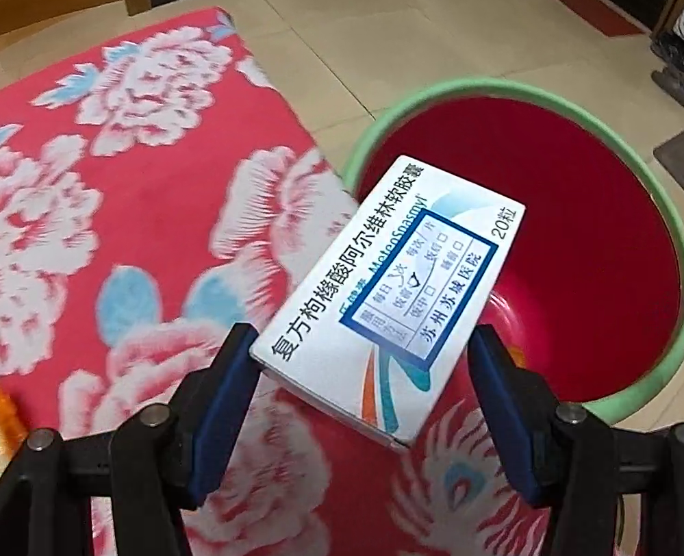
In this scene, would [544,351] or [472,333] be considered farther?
[544,351]

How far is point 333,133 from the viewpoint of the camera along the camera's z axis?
38.54 inches

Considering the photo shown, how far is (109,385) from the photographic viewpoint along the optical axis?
151 mm

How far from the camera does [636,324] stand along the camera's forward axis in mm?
247

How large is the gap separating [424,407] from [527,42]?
5.313 ft

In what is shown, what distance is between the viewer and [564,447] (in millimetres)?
69

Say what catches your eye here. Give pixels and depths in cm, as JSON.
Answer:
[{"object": "red floral cloth", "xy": [66, 209], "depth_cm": 18.9}]

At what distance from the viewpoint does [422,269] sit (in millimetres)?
119

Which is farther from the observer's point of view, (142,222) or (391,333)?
(142,222)

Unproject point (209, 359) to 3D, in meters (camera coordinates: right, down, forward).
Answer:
(-0.053, 0.033, 0.160)

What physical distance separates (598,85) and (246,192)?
4.955 feet

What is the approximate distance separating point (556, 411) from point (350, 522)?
0.304 ft

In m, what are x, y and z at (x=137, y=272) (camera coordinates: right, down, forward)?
(-0.092, 0.000, 0.175)

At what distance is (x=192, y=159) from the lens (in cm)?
20.8

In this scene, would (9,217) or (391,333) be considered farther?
(9,217)

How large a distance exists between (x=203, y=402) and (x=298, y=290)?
0.045 metres

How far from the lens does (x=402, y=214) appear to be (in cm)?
12.9

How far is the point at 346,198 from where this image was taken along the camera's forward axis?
0.650 ft
